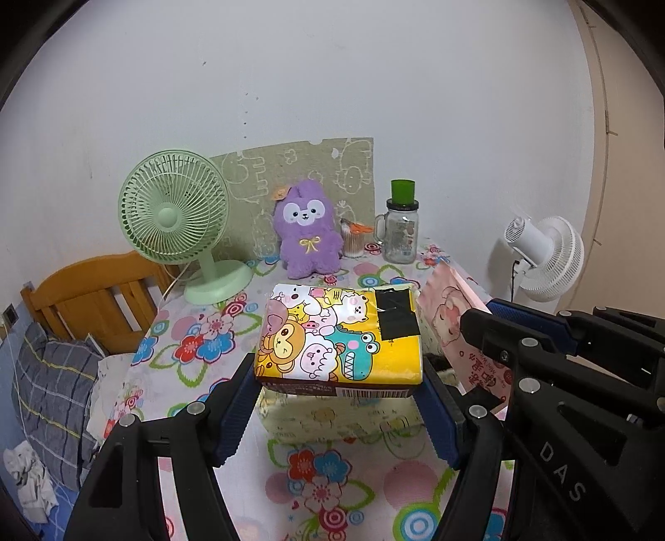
What's the distance from my viewpoint to pixel <416, 352>?
10.2 centimeters.

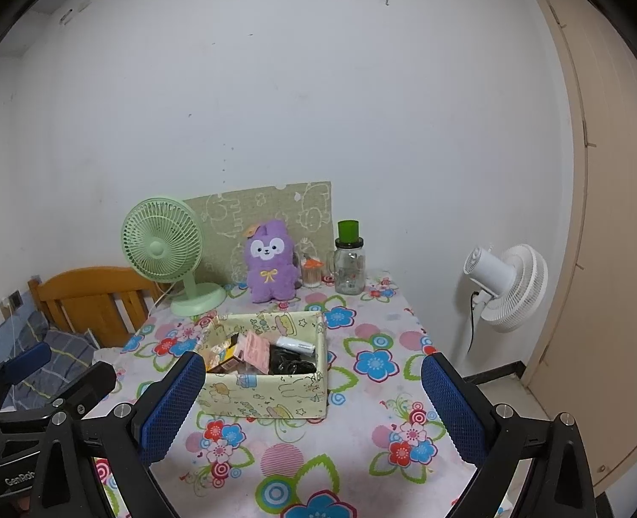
What's the distance from my viewpoint to pixel <330, 56>?
58.5 centimeters.

